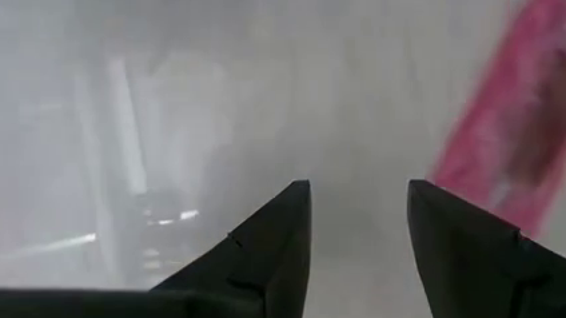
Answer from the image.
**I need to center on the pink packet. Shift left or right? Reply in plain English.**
Right for the pink packet.

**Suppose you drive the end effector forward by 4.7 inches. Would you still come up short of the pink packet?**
No.

